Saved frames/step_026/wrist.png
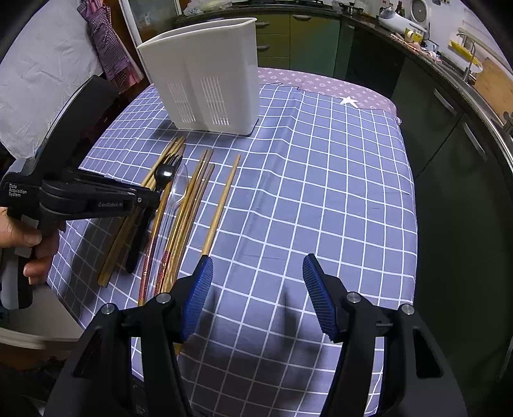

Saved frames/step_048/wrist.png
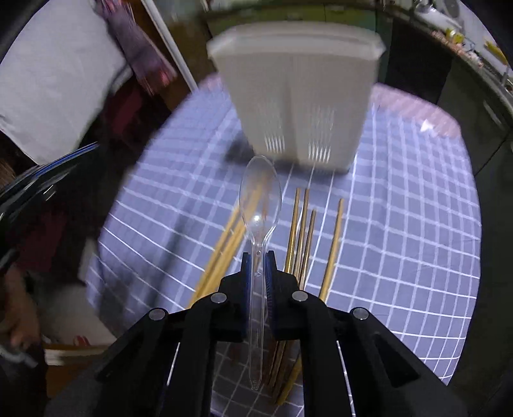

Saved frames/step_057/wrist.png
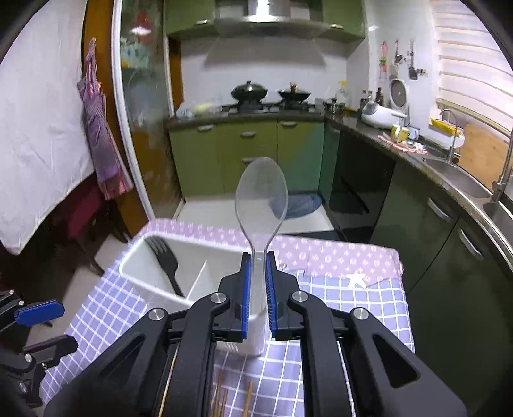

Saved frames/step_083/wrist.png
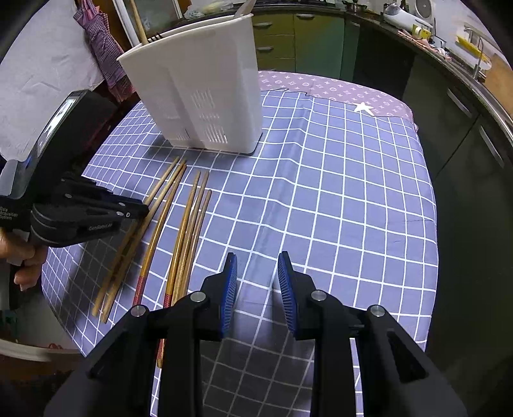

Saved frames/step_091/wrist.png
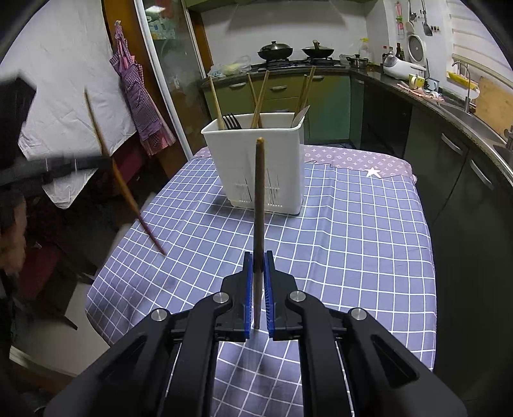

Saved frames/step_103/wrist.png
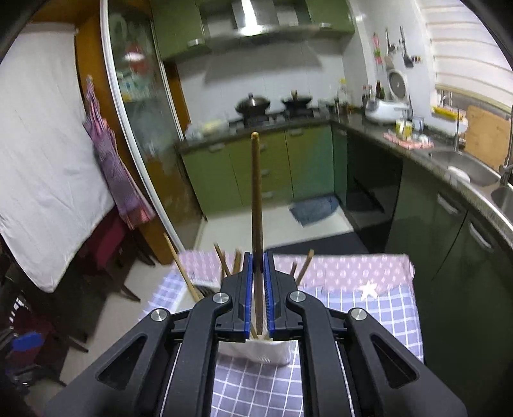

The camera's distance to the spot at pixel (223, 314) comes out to 0.07 metres.
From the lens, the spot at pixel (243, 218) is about 1.91 metres away.
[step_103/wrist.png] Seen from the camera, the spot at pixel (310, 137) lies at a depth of 1.51 metres.
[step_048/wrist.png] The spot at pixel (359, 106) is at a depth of 0.13 metres.
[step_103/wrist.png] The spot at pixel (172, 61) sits 1.33 metres from the camera.
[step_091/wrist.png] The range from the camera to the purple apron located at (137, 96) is 0.92 metres.
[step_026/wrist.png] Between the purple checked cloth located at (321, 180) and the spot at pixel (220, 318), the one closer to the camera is the spot at pixel (220, 318).
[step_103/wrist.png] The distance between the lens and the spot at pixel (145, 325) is 0.06 metres.
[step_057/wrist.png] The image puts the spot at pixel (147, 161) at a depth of 1.16 metres.
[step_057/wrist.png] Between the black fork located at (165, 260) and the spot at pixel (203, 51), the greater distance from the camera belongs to the spot at pixel (203, 51).
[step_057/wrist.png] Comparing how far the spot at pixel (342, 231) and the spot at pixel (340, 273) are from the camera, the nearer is the spot at pixel (340, 273).
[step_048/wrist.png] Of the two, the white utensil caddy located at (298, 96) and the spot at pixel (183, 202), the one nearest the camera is the white utensil caddy located at (298, 96).
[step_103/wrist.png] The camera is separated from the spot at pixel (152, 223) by 1.28 metres.
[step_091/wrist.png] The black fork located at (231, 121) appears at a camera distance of 0.30 metres.
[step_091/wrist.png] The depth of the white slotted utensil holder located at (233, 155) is 0.28 metres.
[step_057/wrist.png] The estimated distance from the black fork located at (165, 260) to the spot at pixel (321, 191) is 1.75 metres.
